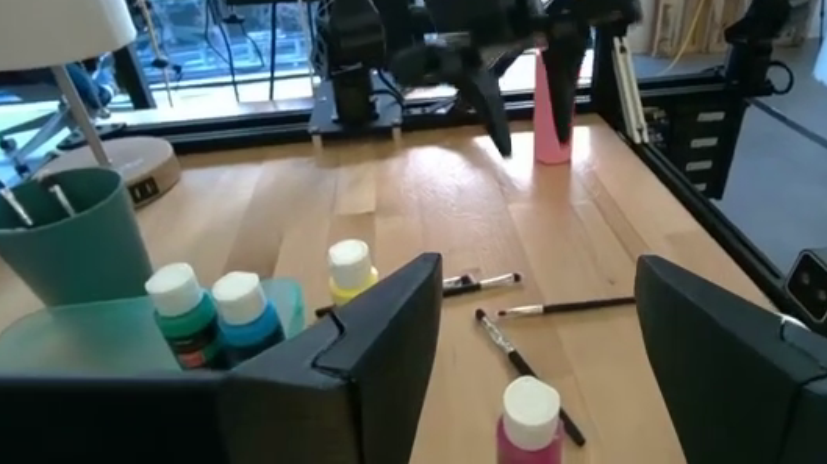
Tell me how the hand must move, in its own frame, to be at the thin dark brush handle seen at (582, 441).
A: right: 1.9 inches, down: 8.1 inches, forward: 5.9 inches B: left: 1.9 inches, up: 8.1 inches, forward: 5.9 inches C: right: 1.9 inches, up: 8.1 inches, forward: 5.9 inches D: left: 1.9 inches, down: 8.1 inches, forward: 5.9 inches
A
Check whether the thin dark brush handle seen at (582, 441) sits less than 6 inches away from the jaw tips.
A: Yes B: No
B
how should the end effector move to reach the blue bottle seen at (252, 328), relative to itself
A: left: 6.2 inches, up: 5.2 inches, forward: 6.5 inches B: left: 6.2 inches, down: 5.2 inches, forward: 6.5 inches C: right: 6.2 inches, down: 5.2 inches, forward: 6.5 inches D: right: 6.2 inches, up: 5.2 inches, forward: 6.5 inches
B
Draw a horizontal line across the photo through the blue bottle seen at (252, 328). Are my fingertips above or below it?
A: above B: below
A
